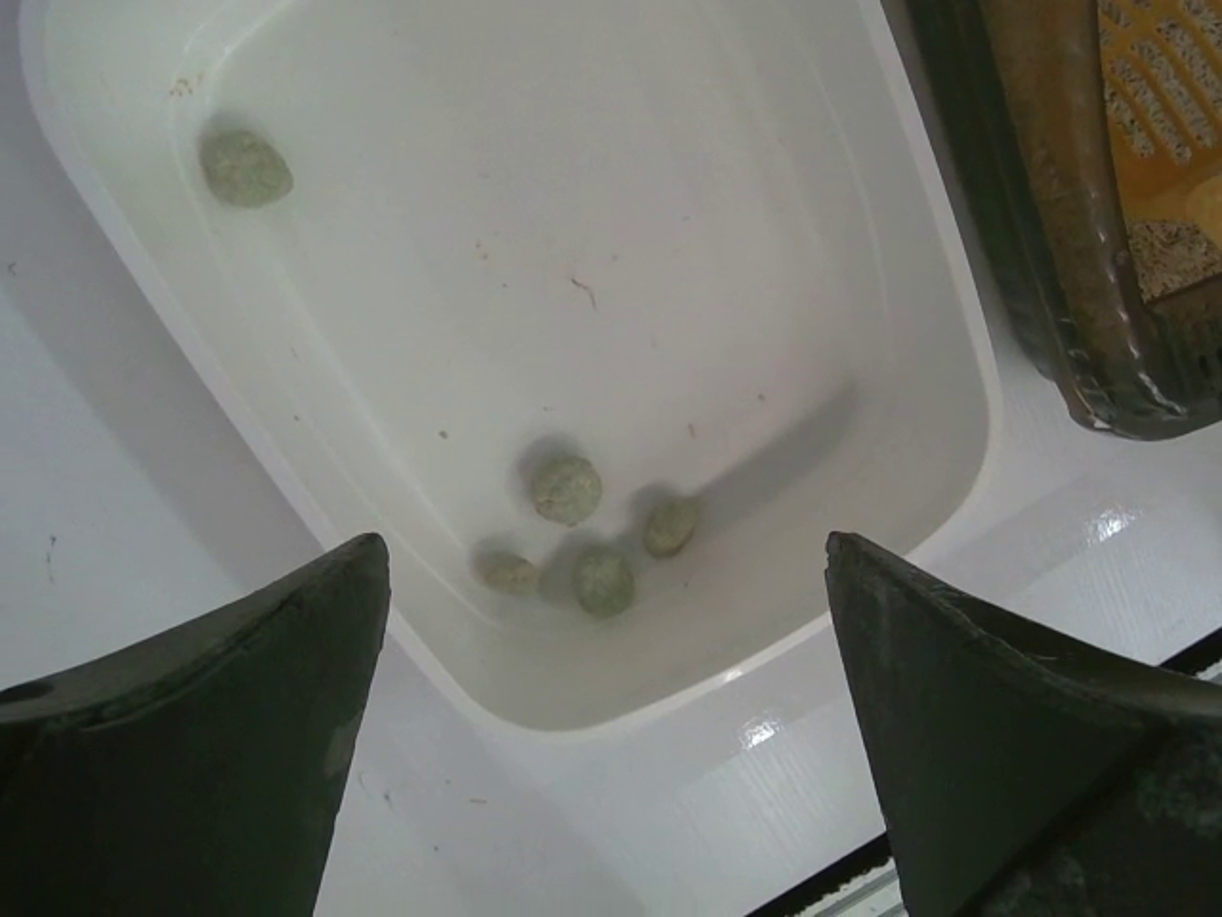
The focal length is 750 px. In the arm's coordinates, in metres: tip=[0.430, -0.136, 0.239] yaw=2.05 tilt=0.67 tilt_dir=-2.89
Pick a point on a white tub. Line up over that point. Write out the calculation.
White tub: pixel (638, 234)
Where the gripper would land: (535, 399)
Gap right in the image ≈ 0.051 m
Gap up in the image ≈ 0.076 m
Image right, in the arm's axes = (cos(yaw), sin(yaw)) = (cos(2.05), sin(2.05)) = (-0.461, 0.887)
Image up, in the arm's axes = (-sin(yaw), cos(yaw)) = (-0.887, -0.461)
Move = gap right × image right + gap up × image up = 0.051 × (-0.461, 0.887) + 0.076 × (-0.887, -0.461) = (-0.091, 0.010) m
New position = tip + move = (0.430, -0.136) + (-0.091, 0.010) = (0.339, -0.126) m
Length of the move = √((-0.091)² + 0.010²) = 0.092 m
Lined up already (within 0.02 m)? 0.092 ≥ 0.02, so no
